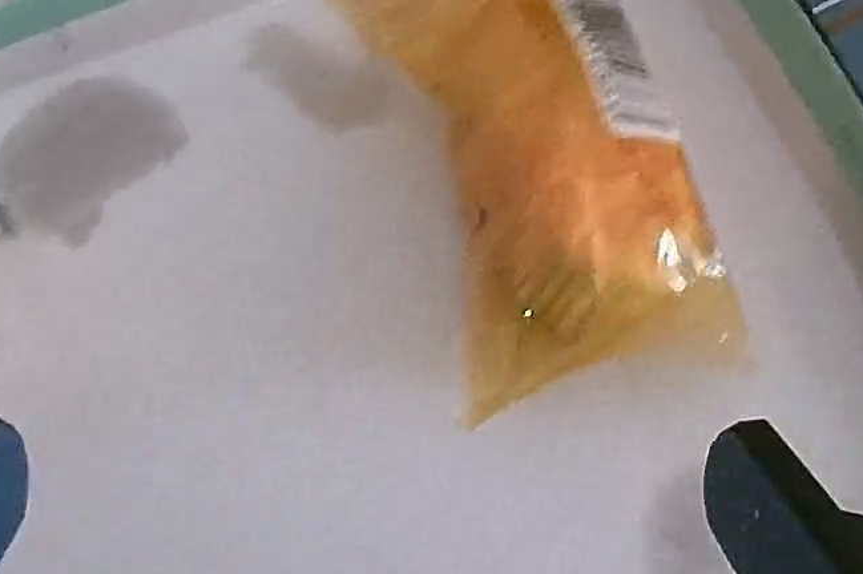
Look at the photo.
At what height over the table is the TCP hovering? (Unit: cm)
4.5
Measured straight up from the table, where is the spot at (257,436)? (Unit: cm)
0.0
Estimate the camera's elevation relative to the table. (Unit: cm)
17.8
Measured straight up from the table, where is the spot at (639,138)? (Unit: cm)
4.4
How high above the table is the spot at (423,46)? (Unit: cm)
2.7
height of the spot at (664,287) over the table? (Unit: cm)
4.1
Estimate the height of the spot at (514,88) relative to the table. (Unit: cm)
4.1
